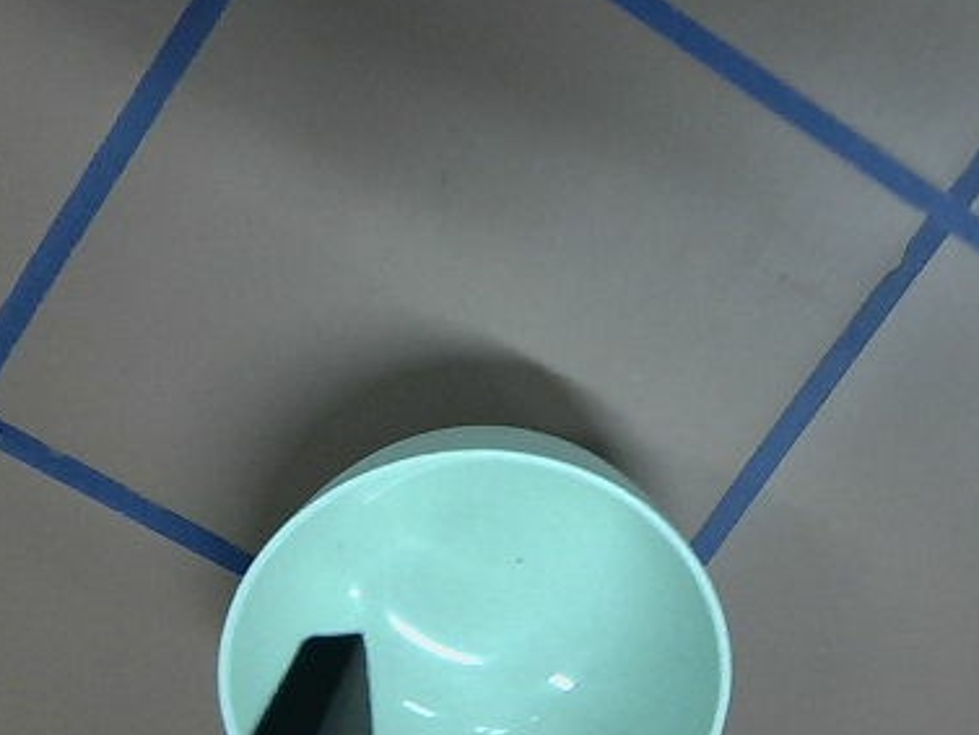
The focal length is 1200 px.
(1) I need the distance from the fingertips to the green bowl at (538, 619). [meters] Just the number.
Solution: 0.269
